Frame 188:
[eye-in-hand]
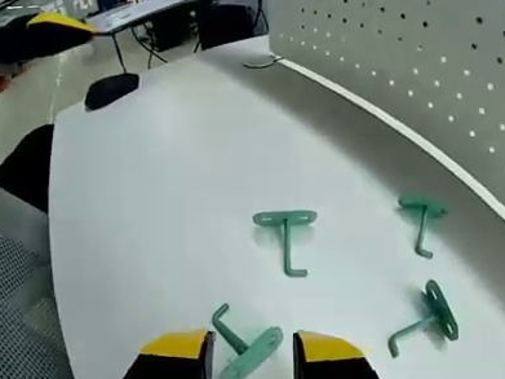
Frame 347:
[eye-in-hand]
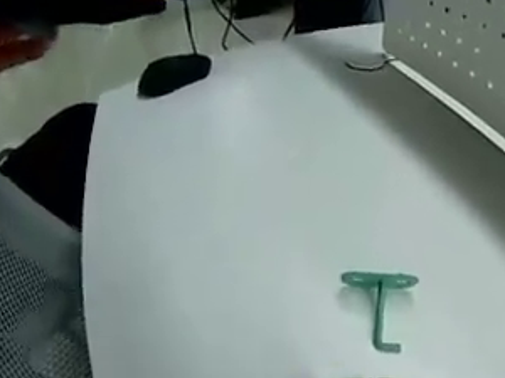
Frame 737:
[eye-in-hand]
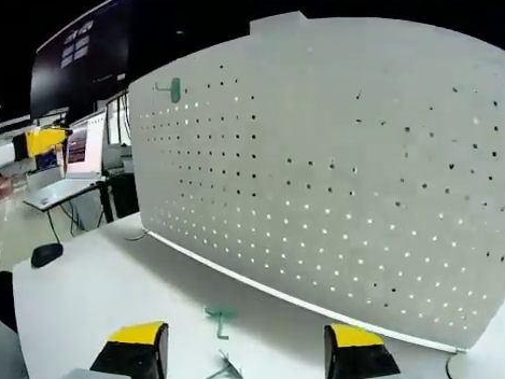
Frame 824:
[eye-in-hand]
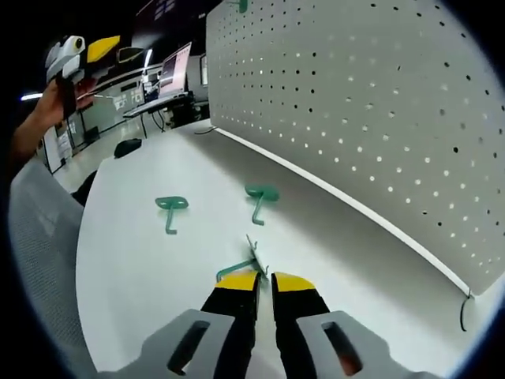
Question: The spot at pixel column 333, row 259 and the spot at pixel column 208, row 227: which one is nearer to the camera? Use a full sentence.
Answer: In the comparison between the spot at pixel column 333, row 259 and the spot at pixel column 208, row 227, the closer to the camera is the spot at pixel column 333, row 259.

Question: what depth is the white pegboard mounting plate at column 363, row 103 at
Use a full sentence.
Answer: The scene depth at the white pegboard mounting plate at column 363, row 103 is 13.2 centimeters.

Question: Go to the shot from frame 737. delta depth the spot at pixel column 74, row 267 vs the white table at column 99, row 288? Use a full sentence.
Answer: With the white table at column 99, row 288 set to zero depth, the spot at pixel column 74, row 267 sits at 4.9 centimeters.

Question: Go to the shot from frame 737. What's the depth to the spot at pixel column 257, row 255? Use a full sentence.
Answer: The spot at pixel column 257, row 255 appears at a camera distance of 32.5 centimeters.

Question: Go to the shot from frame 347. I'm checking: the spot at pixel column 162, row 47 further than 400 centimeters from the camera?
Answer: no

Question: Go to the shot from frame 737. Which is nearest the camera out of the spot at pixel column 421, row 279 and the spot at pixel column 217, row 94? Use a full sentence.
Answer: Between the spot at pixel column 217, row 94 and the spot at pixel column 421, row 279, the nearer to the camera turns out to be the spot at pixel column 421, row 279.

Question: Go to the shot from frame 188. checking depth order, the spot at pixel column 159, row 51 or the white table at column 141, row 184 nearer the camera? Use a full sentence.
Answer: Of the spot at pixel column 159, row 51 and the white table at column 141, row 184, the one in front from the camera's view is the white table at column 141, row 184.

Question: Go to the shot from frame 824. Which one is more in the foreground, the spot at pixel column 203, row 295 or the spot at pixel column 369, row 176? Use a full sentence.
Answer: The spot at pixel column 203, row 295 and the spot at pixel column 369, row 176 differ in depth, and the closer of them is the spot at pixel column 203, row 295.

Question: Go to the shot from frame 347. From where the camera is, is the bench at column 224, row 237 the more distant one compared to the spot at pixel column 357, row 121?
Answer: no

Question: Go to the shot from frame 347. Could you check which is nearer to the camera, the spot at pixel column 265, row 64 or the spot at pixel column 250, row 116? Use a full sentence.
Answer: When the spot at pixel column 265, row 64 and the spot at pixel column 250, row 116 are compared by distance to the camera, the closer is the spot at pixel column 250, row 116.

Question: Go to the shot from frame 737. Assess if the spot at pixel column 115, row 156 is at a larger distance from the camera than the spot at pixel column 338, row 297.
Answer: yes

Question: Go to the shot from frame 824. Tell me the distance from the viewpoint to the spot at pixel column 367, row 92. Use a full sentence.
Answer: The spot at pixel column 367, row 92 is at a depth of 12.1 centimeters.

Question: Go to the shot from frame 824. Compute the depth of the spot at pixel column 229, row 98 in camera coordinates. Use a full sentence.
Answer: Along the camera's viewing axis, the spot at pixel column 229, row 98 is 31.9 centimeters out.

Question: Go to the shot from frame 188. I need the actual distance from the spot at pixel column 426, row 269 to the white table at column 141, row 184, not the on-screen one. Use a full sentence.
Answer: The actual distance between the spot at pixel column 426, row 269 and the white table at column 141, row 184 is close to 25.3 centimeters.

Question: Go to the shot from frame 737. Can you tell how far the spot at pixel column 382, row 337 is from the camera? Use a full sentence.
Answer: Relative to the camera, the spot at pixel column 382, row 337 sits at a depth of 21.9 centimeters.

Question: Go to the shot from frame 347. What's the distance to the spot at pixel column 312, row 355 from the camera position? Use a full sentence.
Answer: The spot at pixel column 312, row 355 lies at roughly 17.6 centimeters from the camera.

